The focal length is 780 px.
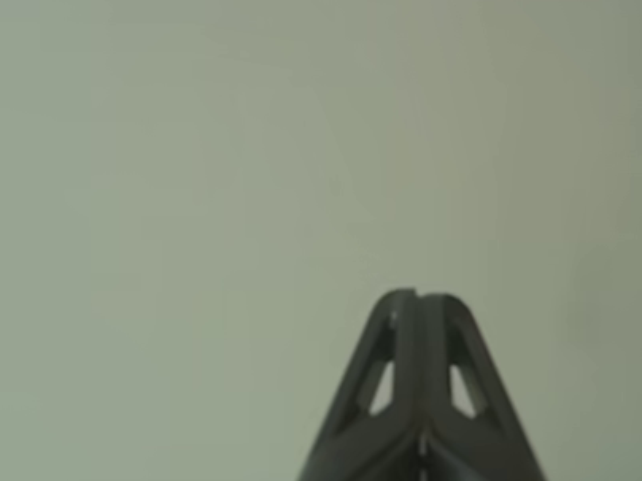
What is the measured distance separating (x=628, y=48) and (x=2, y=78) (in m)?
0.495

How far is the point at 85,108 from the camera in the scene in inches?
24.94

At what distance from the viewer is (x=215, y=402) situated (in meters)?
0.775

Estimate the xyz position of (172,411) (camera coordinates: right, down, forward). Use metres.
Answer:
(-0.144, 0.169, 0.779)

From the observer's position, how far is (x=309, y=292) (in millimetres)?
719

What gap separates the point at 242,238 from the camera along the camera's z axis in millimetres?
692

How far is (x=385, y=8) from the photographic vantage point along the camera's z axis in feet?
1.967

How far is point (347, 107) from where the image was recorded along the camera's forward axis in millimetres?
637

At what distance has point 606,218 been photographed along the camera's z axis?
68.5cm

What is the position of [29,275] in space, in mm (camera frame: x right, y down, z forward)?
(-252, 31, 702)

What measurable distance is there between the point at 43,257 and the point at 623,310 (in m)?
0.536

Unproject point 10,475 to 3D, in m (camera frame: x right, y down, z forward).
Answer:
(-0.311, 0.238, 0.811)

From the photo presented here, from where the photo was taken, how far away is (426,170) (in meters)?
0.663

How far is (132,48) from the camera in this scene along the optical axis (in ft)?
2.010

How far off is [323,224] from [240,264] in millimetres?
83

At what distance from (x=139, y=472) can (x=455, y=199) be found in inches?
16.98

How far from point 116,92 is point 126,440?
1.177 feet
